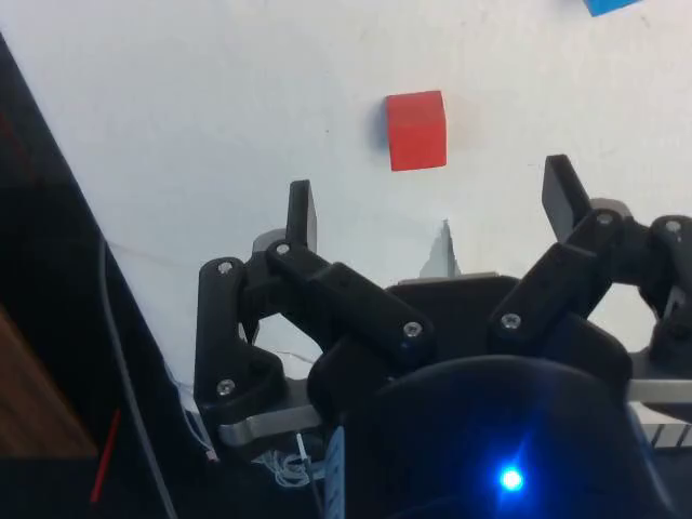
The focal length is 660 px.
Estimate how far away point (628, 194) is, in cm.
67.2
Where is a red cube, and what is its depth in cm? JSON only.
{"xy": [415, 129], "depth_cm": 55.9}
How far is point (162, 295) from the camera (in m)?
0.797
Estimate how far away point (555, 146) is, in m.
0.632
